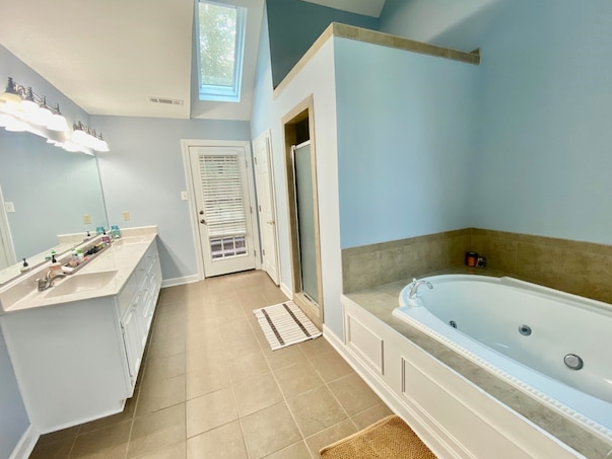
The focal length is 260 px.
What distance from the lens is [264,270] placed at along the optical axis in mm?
4161

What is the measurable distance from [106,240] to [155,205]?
0.83 m

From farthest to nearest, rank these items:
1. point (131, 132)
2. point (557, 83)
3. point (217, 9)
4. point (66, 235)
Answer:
point (131, 132), point (217, 9), point (66, 235), point (557, 83)

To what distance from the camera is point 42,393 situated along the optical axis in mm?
1471

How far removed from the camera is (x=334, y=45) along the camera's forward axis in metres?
1.65

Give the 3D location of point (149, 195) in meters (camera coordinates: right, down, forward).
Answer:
(-2.09, -0.47, 3.45)

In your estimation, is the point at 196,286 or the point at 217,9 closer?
the point at 217,9

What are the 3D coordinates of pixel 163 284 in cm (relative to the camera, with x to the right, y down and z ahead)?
(-202, 78, 367)

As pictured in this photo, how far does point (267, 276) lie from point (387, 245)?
7.67ft

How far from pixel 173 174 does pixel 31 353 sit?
2565 mm

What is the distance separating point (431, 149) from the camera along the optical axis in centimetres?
209

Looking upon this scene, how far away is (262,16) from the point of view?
2.75 meters

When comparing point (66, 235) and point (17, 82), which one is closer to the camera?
point (17, 82)

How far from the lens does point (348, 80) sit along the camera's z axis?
171 cm

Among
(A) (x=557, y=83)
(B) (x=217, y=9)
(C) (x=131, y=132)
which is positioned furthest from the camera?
(C) (x=131, y=132)

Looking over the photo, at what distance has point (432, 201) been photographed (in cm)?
218

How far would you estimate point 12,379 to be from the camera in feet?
4.51

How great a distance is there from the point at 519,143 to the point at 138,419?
328 centimetres

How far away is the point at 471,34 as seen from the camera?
2180mm

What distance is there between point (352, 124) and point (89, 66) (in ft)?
7.30

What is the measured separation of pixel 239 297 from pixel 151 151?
2.24 meters

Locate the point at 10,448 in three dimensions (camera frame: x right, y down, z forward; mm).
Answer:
(-1472, 1091, 1294)
